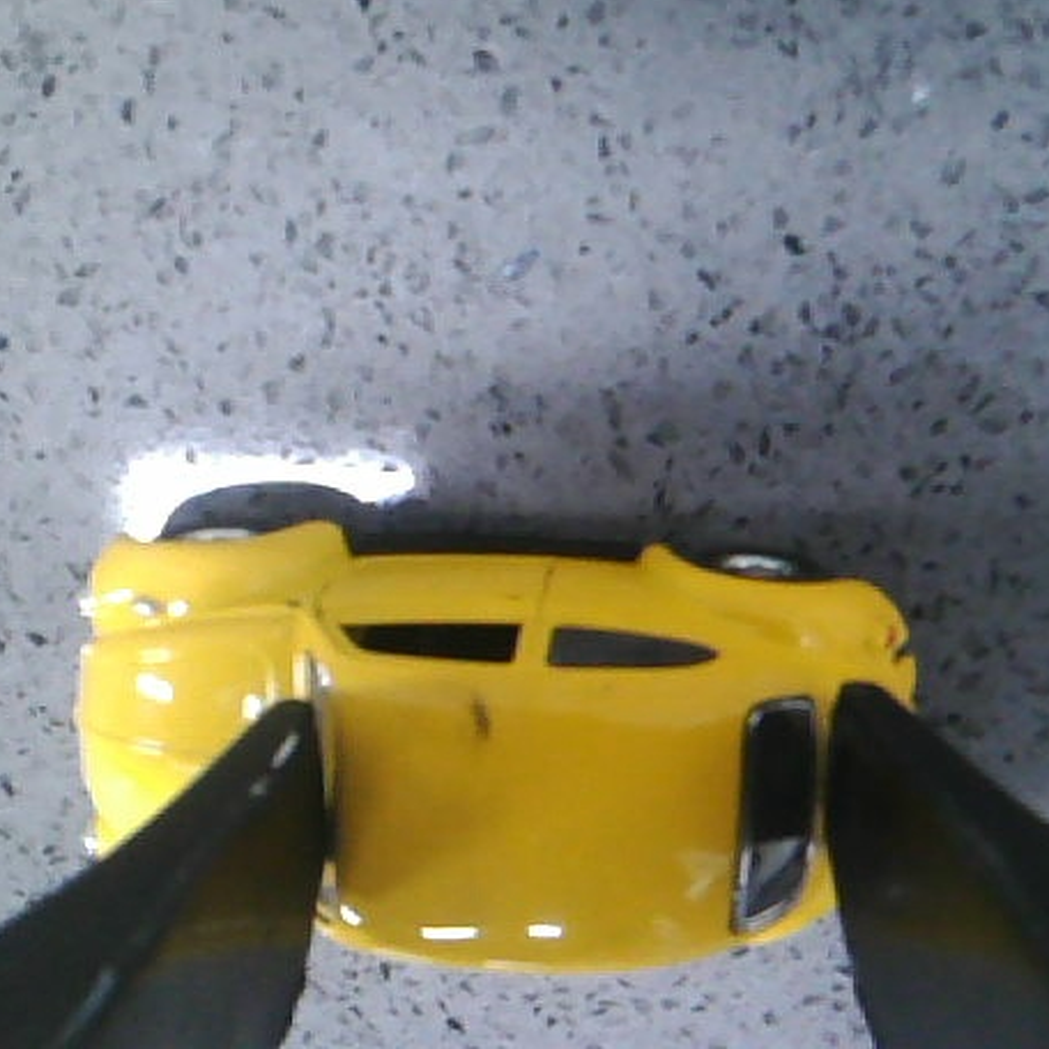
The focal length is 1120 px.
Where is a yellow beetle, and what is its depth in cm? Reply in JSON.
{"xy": [571, 744], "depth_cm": 11.2}
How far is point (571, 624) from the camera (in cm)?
12.0
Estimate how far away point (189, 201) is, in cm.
14.3
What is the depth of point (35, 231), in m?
0.145
